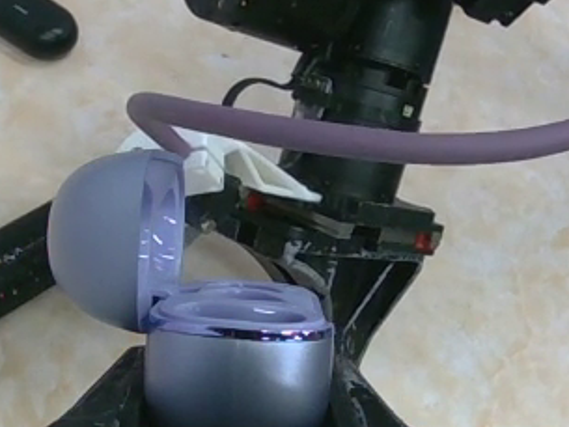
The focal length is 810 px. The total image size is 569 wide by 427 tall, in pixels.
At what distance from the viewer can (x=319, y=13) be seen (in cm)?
32.1

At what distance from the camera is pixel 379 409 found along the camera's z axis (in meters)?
0.111

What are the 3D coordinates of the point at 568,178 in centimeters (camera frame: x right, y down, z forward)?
(20.0, -2.4, 58.9)

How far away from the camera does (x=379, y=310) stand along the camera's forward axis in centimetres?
41.2

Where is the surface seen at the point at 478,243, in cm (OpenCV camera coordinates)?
(12.4, 2.0, 52.8)

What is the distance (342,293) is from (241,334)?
28.5 centimetres

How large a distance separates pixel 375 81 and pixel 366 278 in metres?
0.098

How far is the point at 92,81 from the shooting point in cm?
50.8

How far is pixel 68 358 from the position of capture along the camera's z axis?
39.9 centimetres

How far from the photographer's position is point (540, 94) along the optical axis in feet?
2.078

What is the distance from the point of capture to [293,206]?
13.29 inches

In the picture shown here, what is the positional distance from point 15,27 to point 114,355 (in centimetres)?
21.8

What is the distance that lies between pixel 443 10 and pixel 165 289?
268mm

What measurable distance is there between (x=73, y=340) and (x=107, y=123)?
0.487ft

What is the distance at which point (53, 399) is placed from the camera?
385 mm

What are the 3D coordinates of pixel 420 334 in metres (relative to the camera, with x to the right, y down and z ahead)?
(0.079, 0.071, 0.472)

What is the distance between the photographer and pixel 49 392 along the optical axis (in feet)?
1.268

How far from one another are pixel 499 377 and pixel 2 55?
1.177ft
